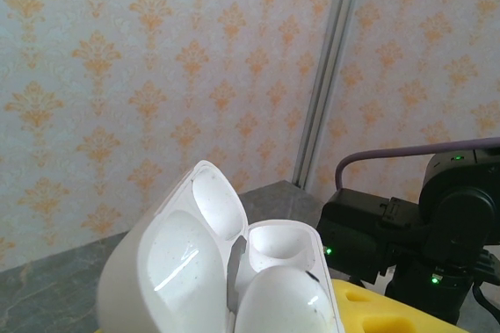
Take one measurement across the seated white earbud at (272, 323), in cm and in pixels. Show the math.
True size ≈ 1.6 cm
Edges: (235, 323), (334, 323)
Apparent size = 334 - 235 = 99 px
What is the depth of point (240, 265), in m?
0.08
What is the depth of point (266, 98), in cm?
70.1
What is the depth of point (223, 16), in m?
0.55
